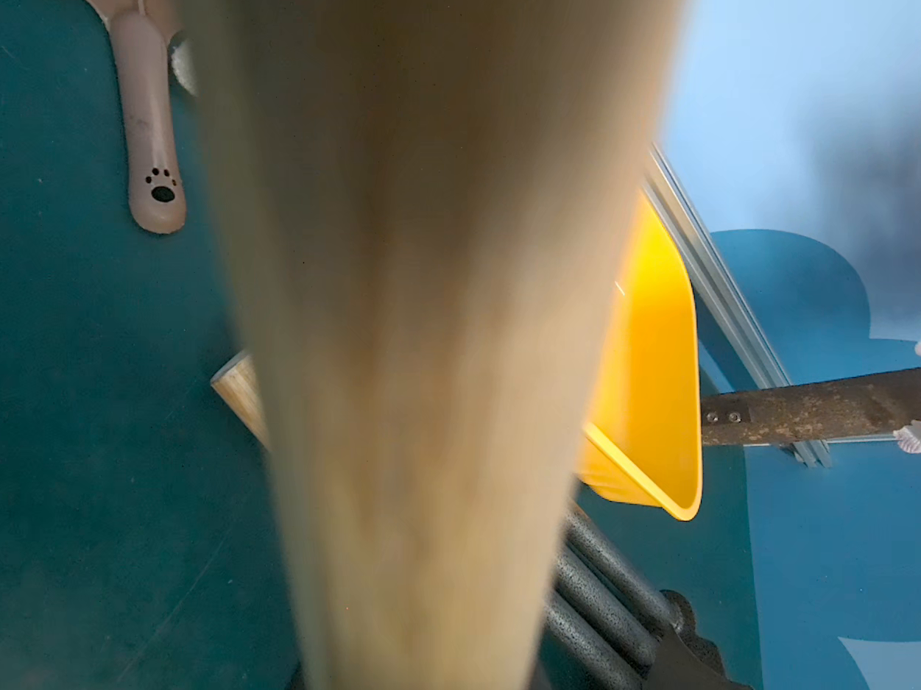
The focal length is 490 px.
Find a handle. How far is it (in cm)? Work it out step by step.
Pixel: (138, 42)
Opposite edges: (134, 11), (160, 233)
Apparent size = √((160 - 134)² + (233 - 11)²) = 224 px
Real size ≈ 8.8 cm
Distance = focal length · real size / apparent size = 490 · 8.8 / 224 = 19.2 cm
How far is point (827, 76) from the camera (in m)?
0.39
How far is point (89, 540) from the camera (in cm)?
16.7
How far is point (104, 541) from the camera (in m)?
0.17
